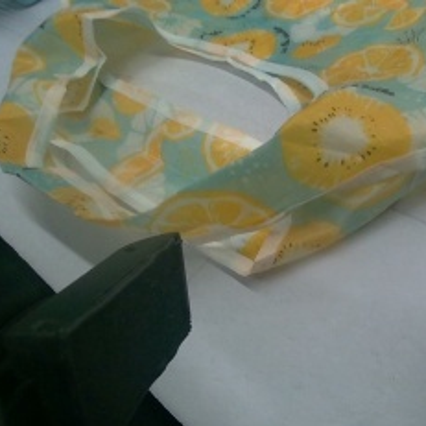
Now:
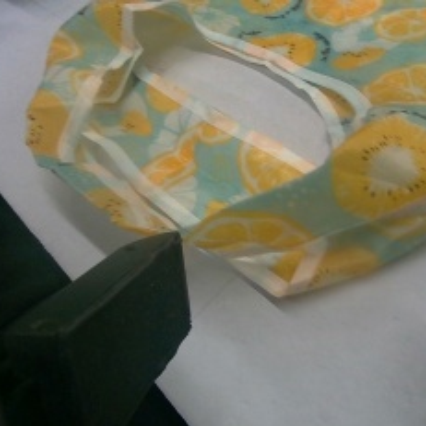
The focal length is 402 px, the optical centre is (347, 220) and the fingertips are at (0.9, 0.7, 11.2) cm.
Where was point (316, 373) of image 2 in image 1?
[286, 345]
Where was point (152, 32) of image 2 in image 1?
[116, 42]
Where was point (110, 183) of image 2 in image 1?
[76, 183]
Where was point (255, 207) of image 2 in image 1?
[211, 186]
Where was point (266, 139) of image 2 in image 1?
[228, 129]
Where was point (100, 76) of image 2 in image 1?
[64, 85]
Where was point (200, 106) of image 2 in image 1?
[163, 104]
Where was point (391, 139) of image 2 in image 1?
[340, 110]
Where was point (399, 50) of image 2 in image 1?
[355, 35]
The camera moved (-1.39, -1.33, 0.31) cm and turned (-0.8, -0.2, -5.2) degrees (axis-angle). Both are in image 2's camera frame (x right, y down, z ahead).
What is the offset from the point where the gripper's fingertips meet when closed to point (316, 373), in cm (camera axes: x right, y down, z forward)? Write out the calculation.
In image 1: (286, 345)
Lens distortion: small
Corrected for the turn = (286, 345) rotated by (0.8, 0.2, 5.2) degrees = (277, 333)
Disparity in y = 333 - 373 = -40 px
Pixels from centre = 333 - 220 = 113 px
Depth = (focal length × move down - pixels from centre × move ahead) / disparity = (402 × (-1.33) - 113 × 0.31) / (-40) = (-534.66 - 35.03) / (-40) = -569.69 / (-40) = 14.2 cm
Right of the camera = (x - centre x) × depth / focal length = (316 - 347) × 14.2 / 402 = -1.1 cm
Down from the camera = (y - centre y) × depth / focal length = (373 - 220) × 14.2 / 402 = 5.4 cm
Offset = (right, down, depth) - fingertips = (-1.1, 5.4, 14.2) - (0.9, 0.7, 11.2) = (-2.0, 4.7, 3.0) cm
If I closed now, would that point be between the fingertips? no
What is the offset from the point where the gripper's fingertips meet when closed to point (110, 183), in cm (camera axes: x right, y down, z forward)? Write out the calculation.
In image 1: (76, 183)
Lens distortion: small
Corrected for the turn = (76, 183) rotated by (0.8, 0.2, 5.2) degrees = (82, 153)
Disparity in y = 153 - 183 = -30 px
Pixels from centre = 153 - 220 = -67 px
Depth = (focal length × move down - pixels from centre × move ahead) / disparity = (402 × (-1.33) - (-67) × 0.31) / (-30) = (-534.66 - (-20.77)) / (-30) = -513.89 / (-30) = 17.1 cm
Right of the camera = (x - centre x) × depth / focal length = (110 - 347) × 17.1 / 402 = -10.1 cm
Down from the camera = (y - centre y) × depth / focal length = (183 - 220) × 17.1 / 402 = -1.6 cm
Offset = (right, down, depth) - fingertips = (-10.1, -1.6, 17.1) - (0.9, 0.7, 11.2) = (-11.0, -2.3, 5.9) cm
If I closed now, would that point be between the fingertips? no
